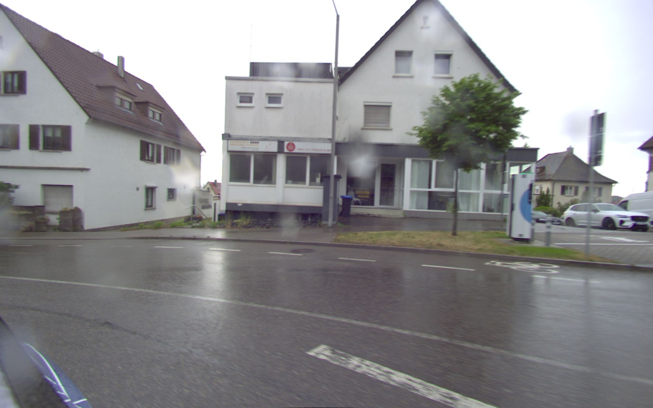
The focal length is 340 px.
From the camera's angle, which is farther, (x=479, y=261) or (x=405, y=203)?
(x=405, y=203)

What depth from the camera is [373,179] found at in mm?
21194

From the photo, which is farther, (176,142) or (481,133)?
(176,142)

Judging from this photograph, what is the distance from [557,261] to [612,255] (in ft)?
4.26

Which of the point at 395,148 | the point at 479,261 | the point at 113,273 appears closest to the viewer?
the point at 479,261

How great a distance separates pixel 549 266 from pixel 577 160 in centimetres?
5011

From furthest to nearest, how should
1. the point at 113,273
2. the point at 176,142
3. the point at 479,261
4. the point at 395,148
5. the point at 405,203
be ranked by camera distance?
the point at 176,142 → the point at 113,273 → the point at 405,203 → the point at 395,148 → the point at 479,261

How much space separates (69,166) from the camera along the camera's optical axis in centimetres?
1788

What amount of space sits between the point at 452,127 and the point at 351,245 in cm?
422

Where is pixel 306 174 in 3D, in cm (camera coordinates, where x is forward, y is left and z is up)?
(1626, 70, 134)

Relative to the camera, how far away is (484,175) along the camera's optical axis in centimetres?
1576

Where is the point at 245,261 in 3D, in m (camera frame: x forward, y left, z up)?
(16.41, 3.66, -2.75)

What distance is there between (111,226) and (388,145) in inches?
650

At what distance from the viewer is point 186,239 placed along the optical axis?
11791 millimetres

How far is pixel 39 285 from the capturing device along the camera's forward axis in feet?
58.9

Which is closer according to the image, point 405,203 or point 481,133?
point 481,133

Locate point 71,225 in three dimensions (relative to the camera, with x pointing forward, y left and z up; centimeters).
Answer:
(1711, 1259, -109)

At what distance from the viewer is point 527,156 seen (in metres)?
15.5

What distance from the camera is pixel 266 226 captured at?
548 inches

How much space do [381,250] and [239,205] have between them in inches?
363

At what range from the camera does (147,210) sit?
23578mm

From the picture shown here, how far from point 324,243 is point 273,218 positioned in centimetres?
700

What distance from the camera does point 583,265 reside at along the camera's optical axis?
6.74 m
